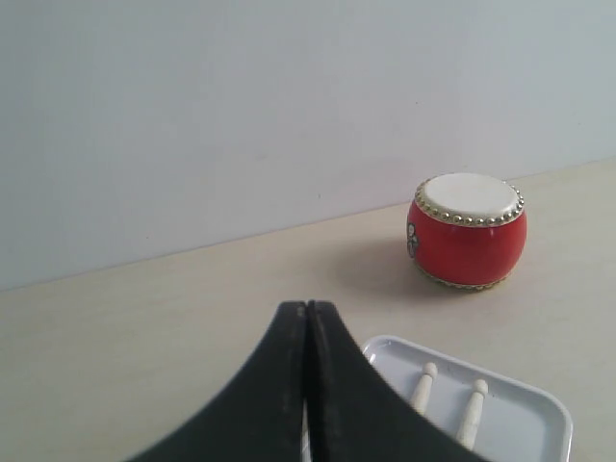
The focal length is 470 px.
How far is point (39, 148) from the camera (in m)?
0.563
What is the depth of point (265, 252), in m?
0.677
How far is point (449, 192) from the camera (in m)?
0.575
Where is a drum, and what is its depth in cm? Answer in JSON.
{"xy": [467, 217], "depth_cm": 53.3}
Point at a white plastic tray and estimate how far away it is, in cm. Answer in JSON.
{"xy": [526, 425], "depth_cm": 41.5}
